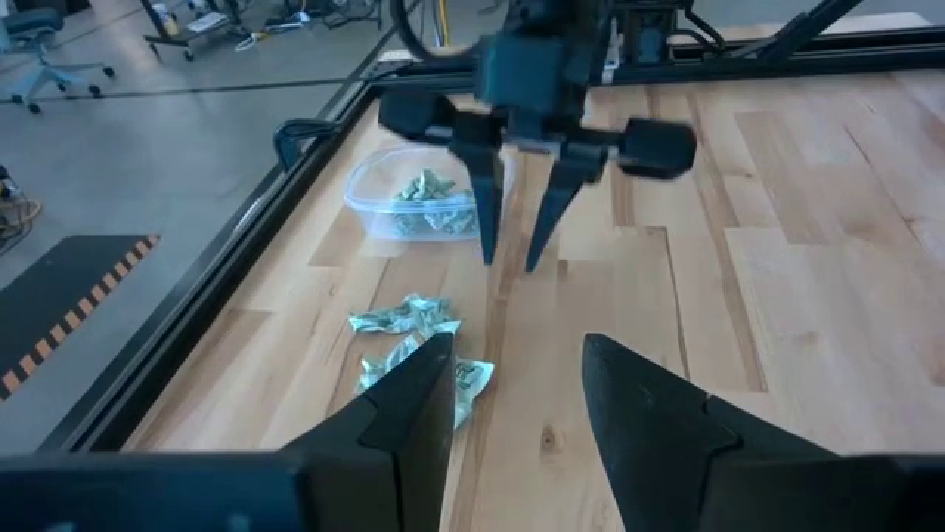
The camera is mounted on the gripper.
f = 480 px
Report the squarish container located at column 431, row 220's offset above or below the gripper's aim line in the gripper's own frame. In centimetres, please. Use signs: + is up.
-4.4
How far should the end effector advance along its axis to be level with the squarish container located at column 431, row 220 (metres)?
0.301
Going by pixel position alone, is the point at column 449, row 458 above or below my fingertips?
below
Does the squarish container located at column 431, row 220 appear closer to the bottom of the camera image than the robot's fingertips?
no
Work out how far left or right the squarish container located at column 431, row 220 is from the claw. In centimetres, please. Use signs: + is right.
-5.0
